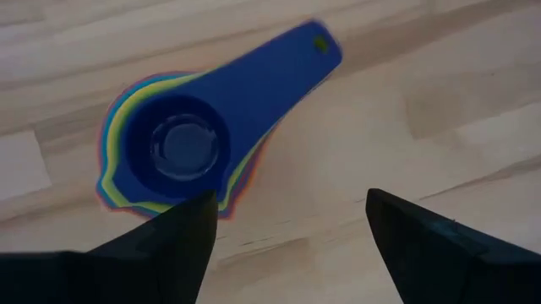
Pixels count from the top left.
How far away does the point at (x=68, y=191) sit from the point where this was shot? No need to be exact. Around 19 cm
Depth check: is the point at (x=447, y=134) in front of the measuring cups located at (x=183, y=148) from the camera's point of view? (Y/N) N
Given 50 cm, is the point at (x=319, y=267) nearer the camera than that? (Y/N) Y
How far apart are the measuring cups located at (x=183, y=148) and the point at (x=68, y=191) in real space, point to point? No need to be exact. Around 11 cm
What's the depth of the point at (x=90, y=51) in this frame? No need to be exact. Around 19 cm
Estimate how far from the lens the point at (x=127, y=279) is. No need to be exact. Around 5 cm
